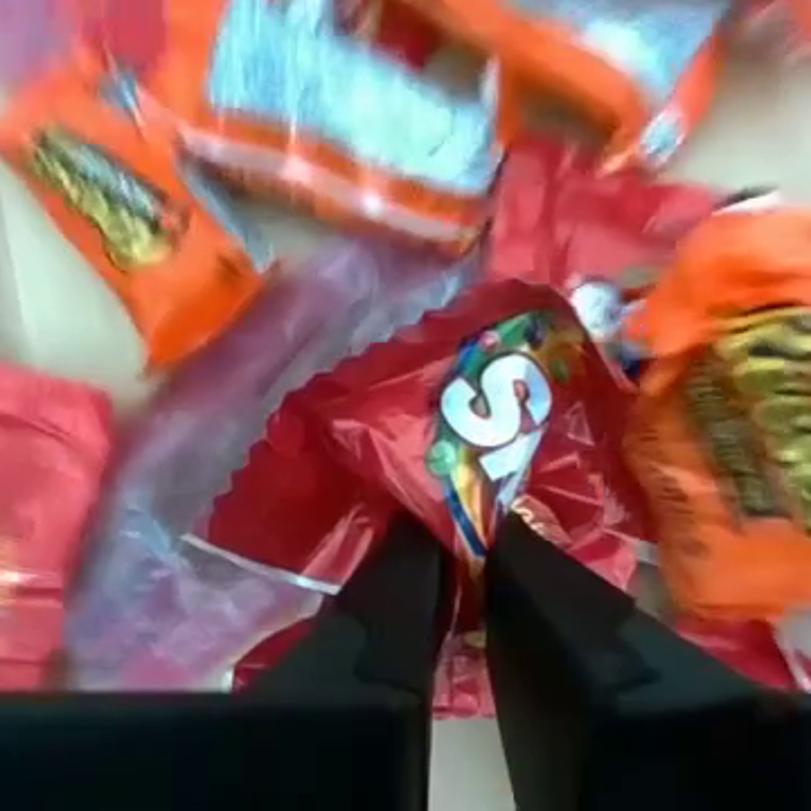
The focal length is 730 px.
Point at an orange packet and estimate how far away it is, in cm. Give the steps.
Position in the image: (179, 257)
Edges: (76, 244), (187, 163)
Size in pixels = sqrt((187 - 76)^2 + (244 - 163)^2) = 137 px
True size ≈ 2.5 cm
Depth = focal length * true size / size in pixels = 730 * 2.5 / 137 = 13.3 cm
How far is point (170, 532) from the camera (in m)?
0.14
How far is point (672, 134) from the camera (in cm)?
13.6
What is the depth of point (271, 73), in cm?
12.8
